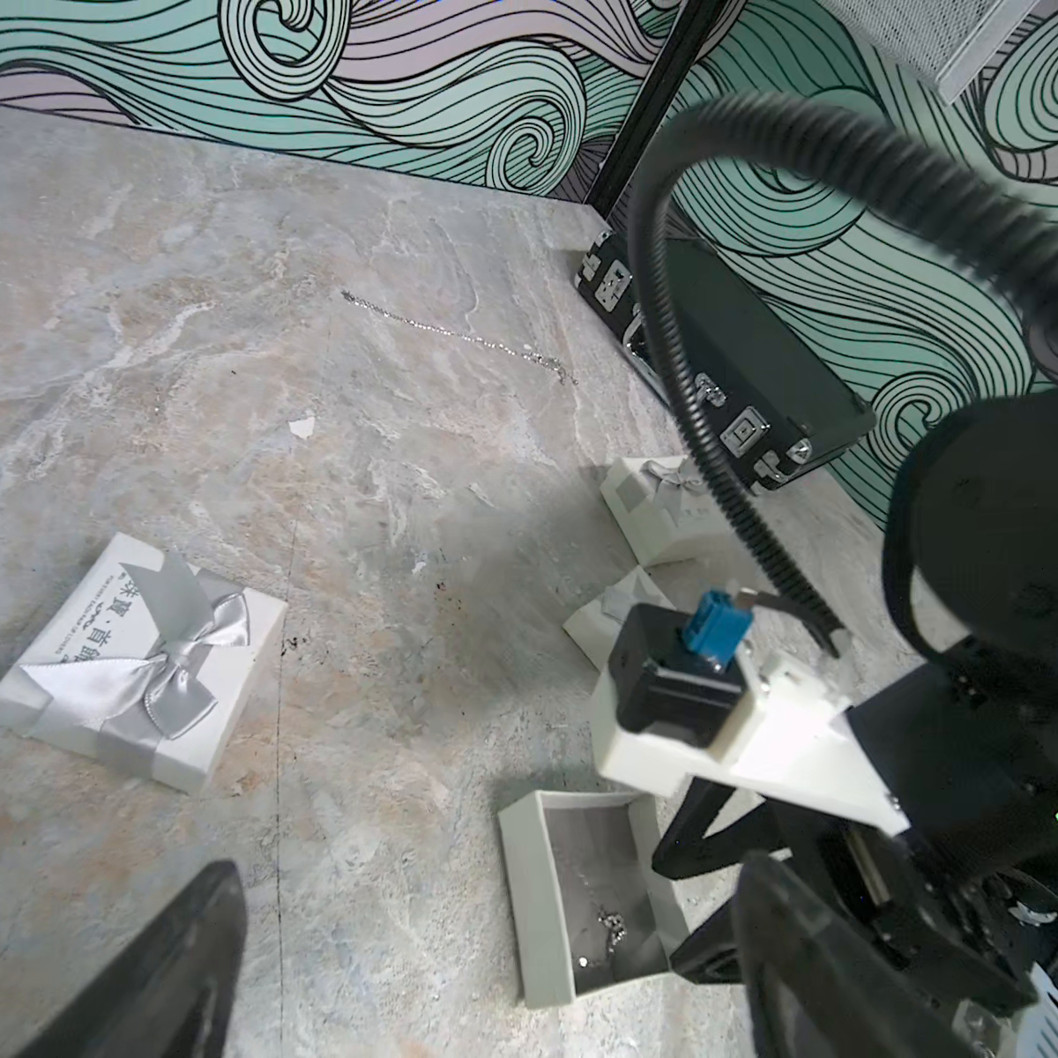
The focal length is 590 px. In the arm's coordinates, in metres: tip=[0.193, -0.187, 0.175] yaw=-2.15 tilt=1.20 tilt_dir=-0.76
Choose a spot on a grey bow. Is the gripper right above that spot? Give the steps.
Grey bow: pixel (132, 699)
Where the gripper would land: (296, 981)
Error right in the picture ≈ -0.078 m
Error up in the picture ≈ 0.072 m
Picture right, in the arm's axes = (cos(yaw), sin(yaw)) = (cos(-2.15), sin(-2.15)) = (-0.547, -0.837)
Picture up, in the arm's axes = (-sin(yaw), cos(yaw)) = (0.837, -0.547)
Move = error right × picture right + error up × picture up = -0.078 × (-0.547, -0.837) + 0.072 × (0.837, -0.547) = (0.103, 0.026) m
Goal = tip + move = (0.193, -0.187) + (0.103, 0.026) = (0.296, -0.161) m
Length of the move = √(0.103² + 0.026²) = 0.106 m
Lined up (within 0.02 m)? 0.106 ≥ 0.02, so no
